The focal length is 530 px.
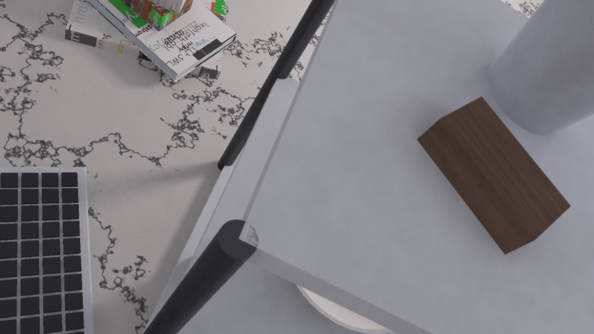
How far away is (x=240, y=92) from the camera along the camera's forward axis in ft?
2.445

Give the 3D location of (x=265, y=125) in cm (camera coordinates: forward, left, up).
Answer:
(48.3, 2.9, 3.8)

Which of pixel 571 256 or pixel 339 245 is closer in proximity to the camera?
pixel 339 245

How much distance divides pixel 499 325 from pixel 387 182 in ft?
0.279

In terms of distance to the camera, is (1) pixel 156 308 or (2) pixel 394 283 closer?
(2) pixel 394 283

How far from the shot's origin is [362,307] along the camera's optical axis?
0.762 feet

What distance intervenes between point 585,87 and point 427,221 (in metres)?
0.120

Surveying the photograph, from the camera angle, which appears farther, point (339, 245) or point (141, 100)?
point (141, 100)

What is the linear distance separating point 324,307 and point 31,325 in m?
0.283

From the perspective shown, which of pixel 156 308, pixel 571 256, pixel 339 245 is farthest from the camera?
pixel 156 308

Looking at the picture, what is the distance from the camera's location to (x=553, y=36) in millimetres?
289

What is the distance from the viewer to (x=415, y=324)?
231mm

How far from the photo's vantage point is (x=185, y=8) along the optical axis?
2.356 feet

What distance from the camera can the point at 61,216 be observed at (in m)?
0.549

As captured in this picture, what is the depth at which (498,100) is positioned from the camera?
1.091ft

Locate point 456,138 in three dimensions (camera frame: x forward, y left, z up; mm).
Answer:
(270, -81, 14)

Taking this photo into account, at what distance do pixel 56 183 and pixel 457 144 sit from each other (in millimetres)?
446

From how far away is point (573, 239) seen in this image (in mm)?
301

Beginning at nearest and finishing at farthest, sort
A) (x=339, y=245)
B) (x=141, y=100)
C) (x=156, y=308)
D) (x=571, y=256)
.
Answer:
1. (x=339, y=245)
2. (x=571, y=256)
3. (x=156, y=308)
4. (x=141, y=100)

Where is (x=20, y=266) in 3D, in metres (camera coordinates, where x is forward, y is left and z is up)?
(0.511, 0.267, -0.096)

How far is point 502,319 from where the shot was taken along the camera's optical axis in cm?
25.2

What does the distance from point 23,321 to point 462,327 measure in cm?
41.5
